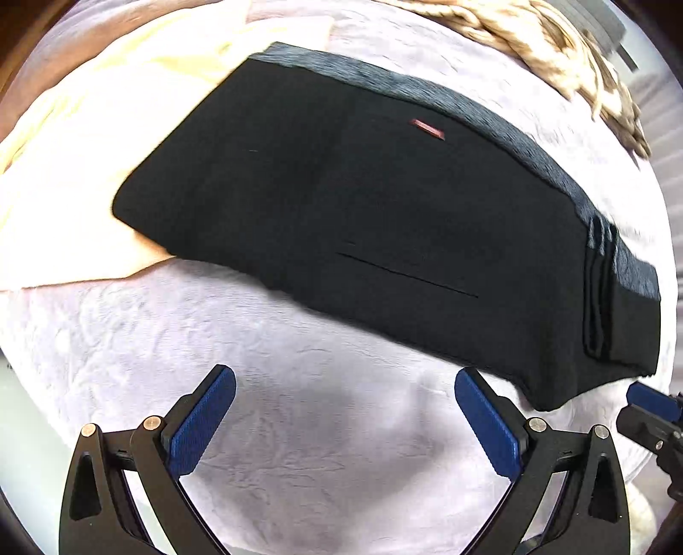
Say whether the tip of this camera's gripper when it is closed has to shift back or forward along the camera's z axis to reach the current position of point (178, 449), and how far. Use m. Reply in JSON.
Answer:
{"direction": "back", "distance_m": 0.074}

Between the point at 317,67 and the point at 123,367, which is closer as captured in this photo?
the point at 123,367

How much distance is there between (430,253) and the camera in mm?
156

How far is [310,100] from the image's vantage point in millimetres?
158

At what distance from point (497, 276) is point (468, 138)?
4.78 inches

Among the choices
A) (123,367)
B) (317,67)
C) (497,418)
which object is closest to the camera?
(497,418)

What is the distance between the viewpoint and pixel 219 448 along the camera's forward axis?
0.123 metres

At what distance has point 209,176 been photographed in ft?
0.449

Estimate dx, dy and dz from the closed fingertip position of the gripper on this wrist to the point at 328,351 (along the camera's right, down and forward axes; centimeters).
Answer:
(-0.7, -0.3, 1.0)

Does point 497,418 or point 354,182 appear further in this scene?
point 354,182

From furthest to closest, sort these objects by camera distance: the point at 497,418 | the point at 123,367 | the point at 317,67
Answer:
the point at 317,67 → the point at 123,367 → the point at 497,418

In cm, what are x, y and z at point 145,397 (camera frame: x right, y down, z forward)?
(-12.1, 6.5, 11.9)

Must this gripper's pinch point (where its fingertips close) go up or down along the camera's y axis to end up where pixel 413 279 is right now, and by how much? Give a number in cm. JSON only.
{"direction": "up", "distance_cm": 4.2}

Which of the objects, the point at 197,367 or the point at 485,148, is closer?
the point at 197,367

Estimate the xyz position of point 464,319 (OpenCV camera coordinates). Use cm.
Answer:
(7.6, 1.7, 15.1)

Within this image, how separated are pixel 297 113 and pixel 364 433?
0.704ft

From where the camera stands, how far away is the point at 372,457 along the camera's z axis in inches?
5.34

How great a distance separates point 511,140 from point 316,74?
18.7cm

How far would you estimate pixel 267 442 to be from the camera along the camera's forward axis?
0.128 metres

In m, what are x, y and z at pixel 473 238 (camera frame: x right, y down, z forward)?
(0.090, -0.037, 0.163)

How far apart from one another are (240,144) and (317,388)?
15.9 cm

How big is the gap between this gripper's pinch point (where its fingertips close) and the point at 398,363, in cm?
3.6

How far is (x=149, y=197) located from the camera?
127mm

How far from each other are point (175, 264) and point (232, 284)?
4.0 cm

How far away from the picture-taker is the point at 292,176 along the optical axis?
0.488 ft

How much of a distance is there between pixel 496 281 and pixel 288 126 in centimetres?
18.0

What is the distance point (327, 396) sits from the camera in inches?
5.40
